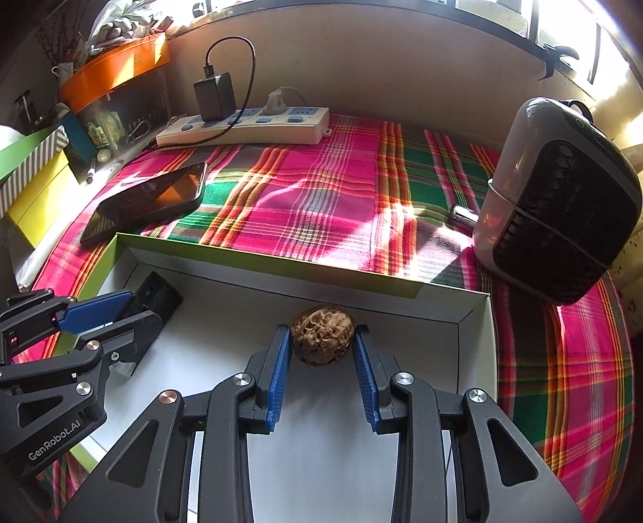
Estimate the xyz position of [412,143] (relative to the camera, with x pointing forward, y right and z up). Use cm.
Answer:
(27.1, 11.8, 16.1)

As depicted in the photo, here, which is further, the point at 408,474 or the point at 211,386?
the point at 211,386

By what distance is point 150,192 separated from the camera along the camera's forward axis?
204mm

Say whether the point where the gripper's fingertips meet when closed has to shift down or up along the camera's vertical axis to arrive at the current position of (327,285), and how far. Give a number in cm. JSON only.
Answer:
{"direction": "up", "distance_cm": 2.9}

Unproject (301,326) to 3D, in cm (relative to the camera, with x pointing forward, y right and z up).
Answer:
(10.8, -0.8, -2.5)

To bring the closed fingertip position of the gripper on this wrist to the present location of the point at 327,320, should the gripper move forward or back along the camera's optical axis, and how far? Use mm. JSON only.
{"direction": "back", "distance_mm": 23}

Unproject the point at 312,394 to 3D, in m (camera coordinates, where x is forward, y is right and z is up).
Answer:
(0.112, -0.004, -0.062)

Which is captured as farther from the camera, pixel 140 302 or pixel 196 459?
pixel 140 302

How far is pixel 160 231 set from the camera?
0.183m

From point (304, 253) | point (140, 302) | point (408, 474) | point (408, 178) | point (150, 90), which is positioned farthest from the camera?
point (150, 90)

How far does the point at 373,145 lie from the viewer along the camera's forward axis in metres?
0.261

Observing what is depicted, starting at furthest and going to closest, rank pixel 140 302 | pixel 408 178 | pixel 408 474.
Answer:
pixel 408 178 → pixel 140 302 → pixel 408 474

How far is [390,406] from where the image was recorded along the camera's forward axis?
70mm

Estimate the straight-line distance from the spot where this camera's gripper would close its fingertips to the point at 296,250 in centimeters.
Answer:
6.4

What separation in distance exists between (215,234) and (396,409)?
0.167 m

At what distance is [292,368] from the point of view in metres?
0.120

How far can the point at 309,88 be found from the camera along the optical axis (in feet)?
1.085

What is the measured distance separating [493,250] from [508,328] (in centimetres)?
5.4

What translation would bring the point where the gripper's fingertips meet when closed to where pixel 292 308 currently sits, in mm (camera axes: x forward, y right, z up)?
(9, -16, 15)

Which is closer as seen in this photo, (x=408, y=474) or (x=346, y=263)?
(x=408, y=474)

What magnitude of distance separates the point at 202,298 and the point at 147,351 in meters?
0.052

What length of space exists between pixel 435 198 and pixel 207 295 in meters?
0.205

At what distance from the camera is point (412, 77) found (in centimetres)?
26.6

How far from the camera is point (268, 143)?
264 millimetres

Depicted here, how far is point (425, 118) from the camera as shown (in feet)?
1.020

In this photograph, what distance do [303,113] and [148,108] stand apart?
0.357 meters

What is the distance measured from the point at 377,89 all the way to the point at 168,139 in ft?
1.060
